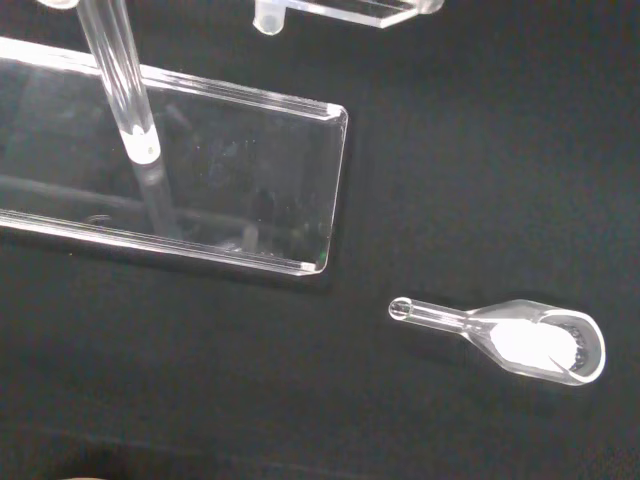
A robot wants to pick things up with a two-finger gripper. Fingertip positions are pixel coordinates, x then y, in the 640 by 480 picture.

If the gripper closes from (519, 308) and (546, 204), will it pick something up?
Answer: No

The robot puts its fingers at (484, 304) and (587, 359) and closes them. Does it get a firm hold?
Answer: No

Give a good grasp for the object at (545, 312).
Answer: [[533, 382], [552, 286]]

